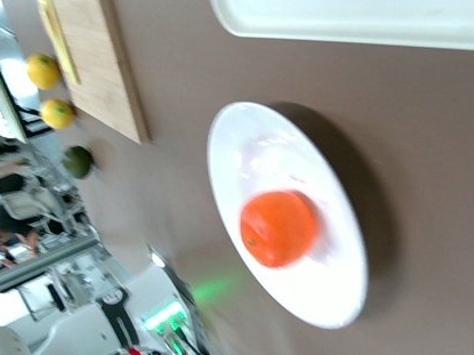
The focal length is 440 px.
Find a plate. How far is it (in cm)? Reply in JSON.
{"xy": [312, 293], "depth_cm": 43.7}
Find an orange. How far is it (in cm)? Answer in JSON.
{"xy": [279, 228], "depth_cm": 38.3}
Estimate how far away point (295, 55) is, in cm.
34.6
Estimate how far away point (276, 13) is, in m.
0.341
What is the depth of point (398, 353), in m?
0.405
